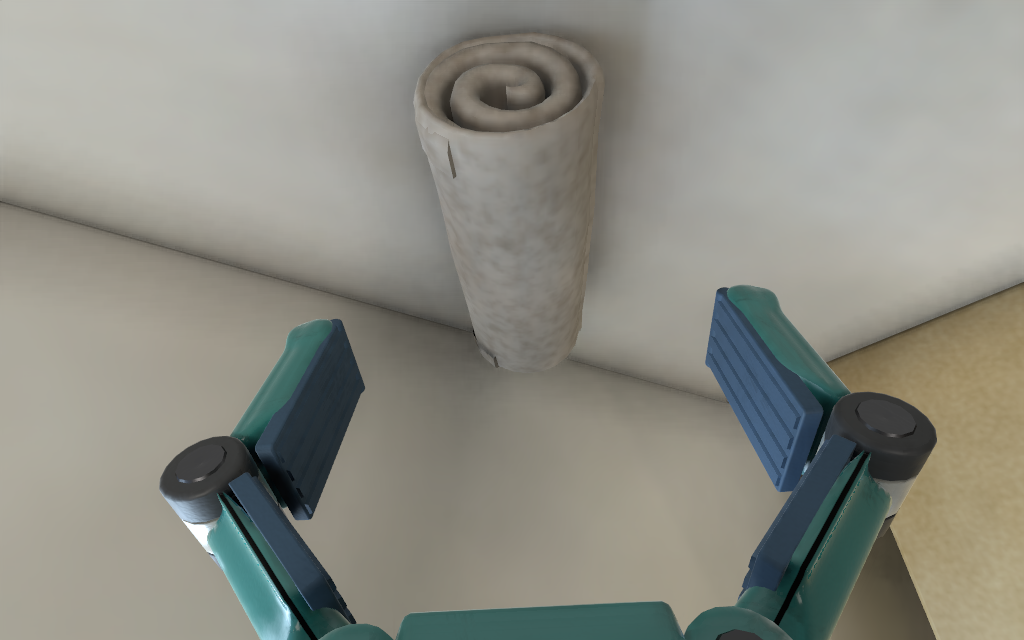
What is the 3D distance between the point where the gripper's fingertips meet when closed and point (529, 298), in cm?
4.1

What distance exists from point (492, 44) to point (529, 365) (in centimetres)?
12.6

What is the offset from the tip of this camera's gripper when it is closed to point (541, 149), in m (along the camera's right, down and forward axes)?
(0.003, -0.046, -0.015)

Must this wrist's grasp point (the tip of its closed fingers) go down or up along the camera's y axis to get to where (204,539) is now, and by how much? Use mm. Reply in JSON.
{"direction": "down", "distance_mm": 36}

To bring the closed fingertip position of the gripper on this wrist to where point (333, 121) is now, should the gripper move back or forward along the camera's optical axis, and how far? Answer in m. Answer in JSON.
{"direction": "forward", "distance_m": 0.027}

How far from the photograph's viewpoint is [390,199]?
0.634 feet

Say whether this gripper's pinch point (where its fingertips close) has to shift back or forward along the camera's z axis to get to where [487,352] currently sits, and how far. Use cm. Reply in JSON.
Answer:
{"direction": "forward", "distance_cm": 8.7}

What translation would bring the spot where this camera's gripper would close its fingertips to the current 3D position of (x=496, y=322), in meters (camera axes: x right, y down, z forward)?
(-0.010, -0.004, 0.055)

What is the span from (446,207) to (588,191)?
0.142ft

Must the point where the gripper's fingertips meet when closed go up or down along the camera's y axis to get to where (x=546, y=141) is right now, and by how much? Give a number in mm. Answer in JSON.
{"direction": "up", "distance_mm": 48}

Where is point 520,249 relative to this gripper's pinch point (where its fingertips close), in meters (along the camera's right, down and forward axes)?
(-0.002, -0.026, 0.015)

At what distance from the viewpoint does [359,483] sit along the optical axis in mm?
208

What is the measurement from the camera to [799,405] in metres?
0.092

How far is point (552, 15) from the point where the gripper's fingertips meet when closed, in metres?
0.089

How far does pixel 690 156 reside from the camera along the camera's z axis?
0.182 meters

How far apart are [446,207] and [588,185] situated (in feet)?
0.142

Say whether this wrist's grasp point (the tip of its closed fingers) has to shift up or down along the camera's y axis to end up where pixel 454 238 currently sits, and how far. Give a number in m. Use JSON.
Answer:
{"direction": "up", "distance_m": 0.032}

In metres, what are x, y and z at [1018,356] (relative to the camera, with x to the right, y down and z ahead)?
(0.258, 0.019, 0.255)

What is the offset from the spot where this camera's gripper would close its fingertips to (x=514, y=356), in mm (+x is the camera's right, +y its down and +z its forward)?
(-3, 10, 75)

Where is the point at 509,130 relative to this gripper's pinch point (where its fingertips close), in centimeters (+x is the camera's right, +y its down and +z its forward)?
(-0.5, -5.2, -1.3)
